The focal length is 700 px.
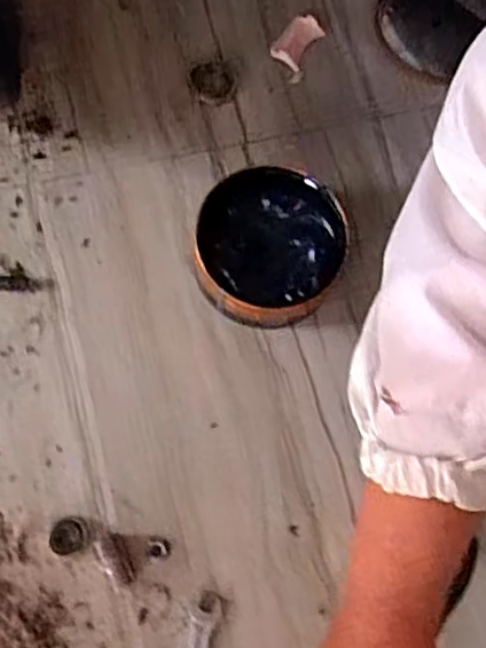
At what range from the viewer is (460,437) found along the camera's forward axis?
1.011 ft

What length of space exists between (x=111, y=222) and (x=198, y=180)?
3.45 inches

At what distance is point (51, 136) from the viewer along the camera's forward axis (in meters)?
0.627

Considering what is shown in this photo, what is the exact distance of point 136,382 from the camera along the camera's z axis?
58.1 cm

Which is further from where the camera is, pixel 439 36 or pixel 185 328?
pixel 439 36

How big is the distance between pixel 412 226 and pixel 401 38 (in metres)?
0.456

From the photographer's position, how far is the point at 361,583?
12.23 inches

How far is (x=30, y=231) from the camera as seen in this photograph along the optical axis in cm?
60.3

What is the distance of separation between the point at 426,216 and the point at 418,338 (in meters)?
0.059

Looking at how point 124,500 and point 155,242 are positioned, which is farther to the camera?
point 155,242

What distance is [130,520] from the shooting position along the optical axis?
0.544 meters

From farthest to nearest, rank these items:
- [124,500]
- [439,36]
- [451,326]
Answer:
1. [439,36]
2. [124,500]
3. [451,326]

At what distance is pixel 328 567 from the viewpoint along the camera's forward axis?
0.554 metres

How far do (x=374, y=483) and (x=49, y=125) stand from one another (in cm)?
45.9

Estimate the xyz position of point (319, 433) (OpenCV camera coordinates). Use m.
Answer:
(0.063, 0.091, 0.579)

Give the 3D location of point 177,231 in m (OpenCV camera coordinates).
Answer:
(-0.059, -0.082, 0.628)

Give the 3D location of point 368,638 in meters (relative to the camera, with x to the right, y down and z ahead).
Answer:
(0.054, 0.136, 0.301)

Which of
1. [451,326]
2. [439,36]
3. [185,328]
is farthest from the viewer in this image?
[439,36]

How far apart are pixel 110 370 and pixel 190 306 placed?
0.091 metres

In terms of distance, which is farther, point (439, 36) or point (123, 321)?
point (439, 36)

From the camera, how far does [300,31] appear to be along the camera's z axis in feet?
2.189

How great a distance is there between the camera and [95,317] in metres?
0.594

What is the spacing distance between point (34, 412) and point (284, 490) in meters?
0.212
